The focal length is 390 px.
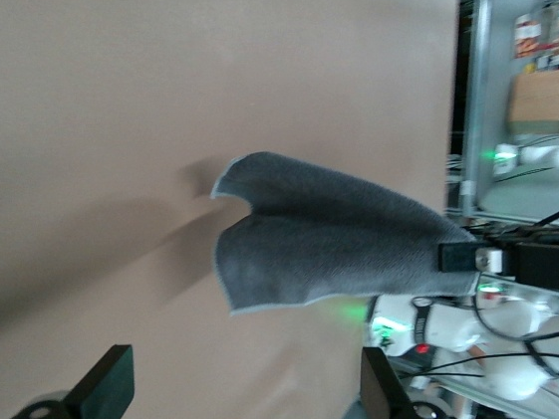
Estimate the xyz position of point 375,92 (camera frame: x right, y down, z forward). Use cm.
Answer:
(22.7, -27.9, 91.7)

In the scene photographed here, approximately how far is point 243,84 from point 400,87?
0.642 m

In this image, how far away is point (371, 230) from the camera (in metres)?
0.379

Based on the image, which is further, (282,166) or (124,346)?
(282,166)

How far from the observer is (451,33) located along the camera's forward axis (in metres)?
1.375

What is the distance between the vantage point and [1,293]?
1.108 feet

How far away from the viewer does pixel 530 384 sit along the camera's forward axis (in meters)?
0.817

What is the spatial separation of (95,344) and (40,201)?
0.562ft

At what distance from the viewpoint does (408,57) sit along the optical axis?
1.061 metres

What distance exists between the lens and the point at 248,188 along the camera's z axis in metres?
0.412

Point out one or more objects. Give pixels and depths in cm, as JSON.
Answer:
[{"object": "towel", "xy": [331, 234], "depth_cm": 38.6}]

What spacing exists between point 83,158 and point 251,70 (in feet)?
0.921

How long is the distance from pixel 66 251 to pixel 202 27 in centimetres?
30.8

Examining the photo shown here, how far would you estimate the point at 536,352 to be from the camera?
82.1 centimetres

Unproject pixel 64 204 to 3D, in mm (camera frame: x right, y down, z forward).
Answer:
(-210, -5, 371)

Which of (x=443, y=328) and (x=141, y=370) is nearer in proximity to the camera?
(x=141, y=370)

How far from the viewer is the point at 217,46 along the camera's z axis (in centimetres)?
50.0

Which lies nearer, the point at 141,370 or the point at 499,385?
the point at 141,370
